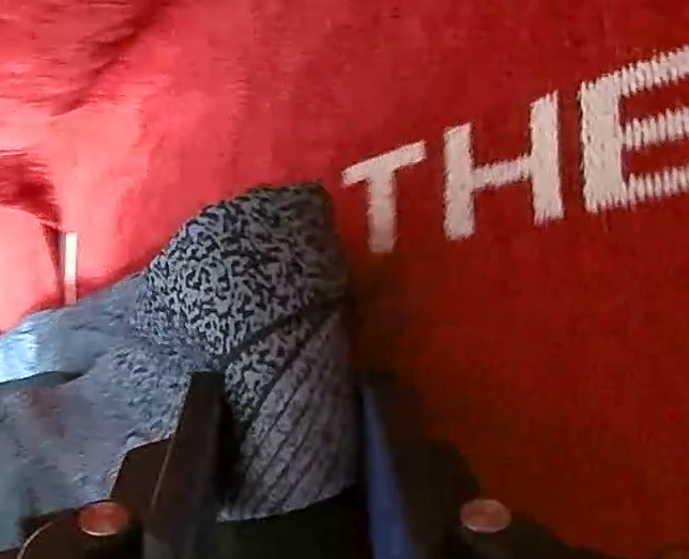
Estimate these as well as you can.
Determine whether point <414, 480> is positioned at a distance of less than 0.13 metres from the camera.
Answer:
yes
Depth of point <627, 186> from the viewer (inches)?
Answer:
4.5 inches
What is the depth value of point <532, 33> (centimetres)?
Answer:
12.8 centimetres
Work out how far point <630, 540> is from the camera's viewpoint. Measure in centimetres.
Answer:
11.5 centimetres
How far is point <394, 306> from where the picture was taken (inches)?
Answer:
6.4 inches
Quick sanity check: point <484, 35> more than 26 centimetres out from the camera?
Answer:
no
